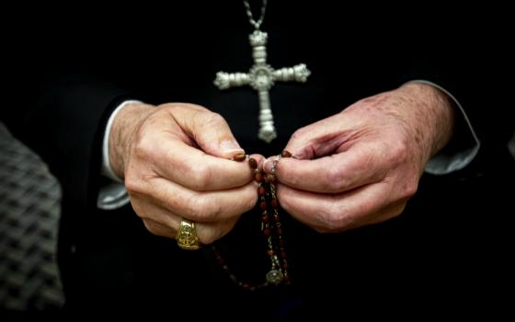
What's the z-distance of the rosary located at (267, 228) from the camera? No need to be exact. Reply in plain English.
=> From the viewpoint of this photo, the rosary located at (267, 228) is 12 inches away.
For a 7 inches opening, is the cross pendant narrow enough? Write 1 for yes and 0 for no.
=> 1
depth of the cross pendant
No need to be exact. Reply in plain English.
=> The camera sees the cross pendant at a depth of 15 inches.
